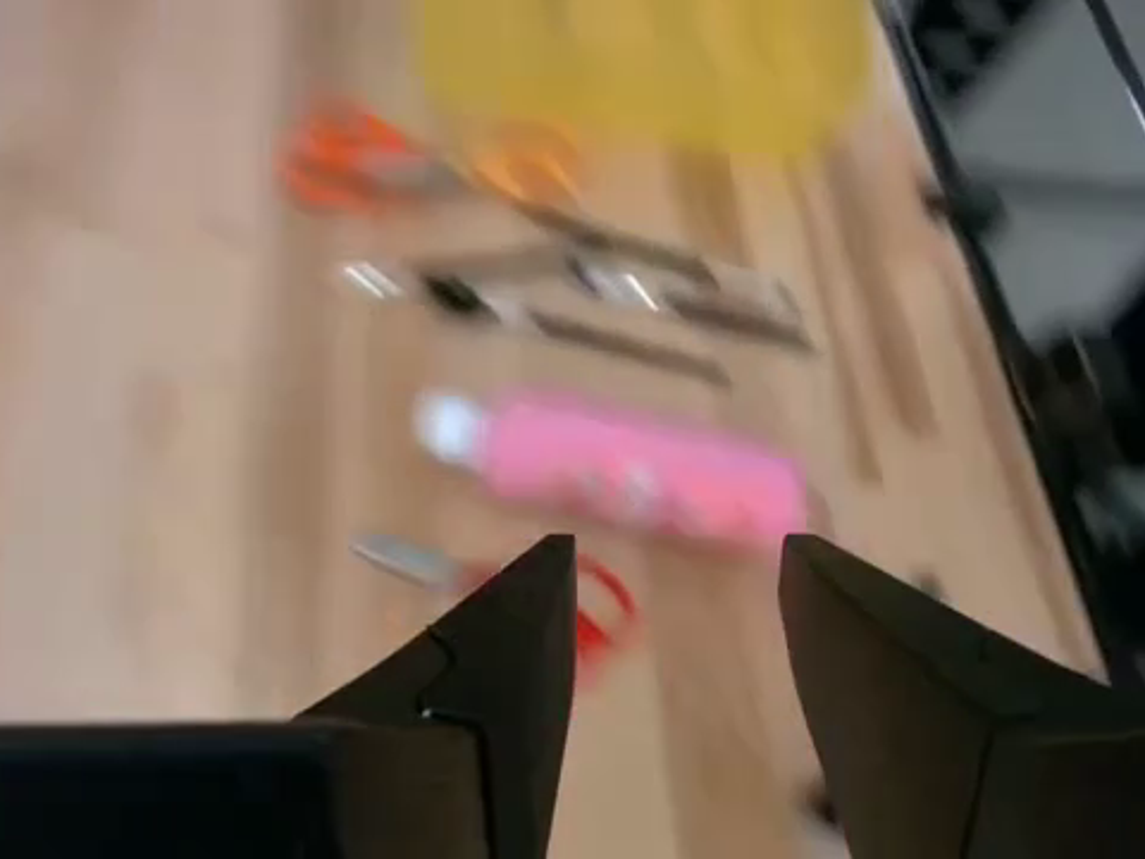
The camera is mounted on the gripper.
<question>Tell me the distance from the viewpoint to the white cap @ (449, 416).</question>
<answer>approximately 32.7 cm</answer>
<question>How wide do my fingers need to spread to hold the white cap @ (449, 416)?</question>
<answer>approximately 2.8 cm</answer>
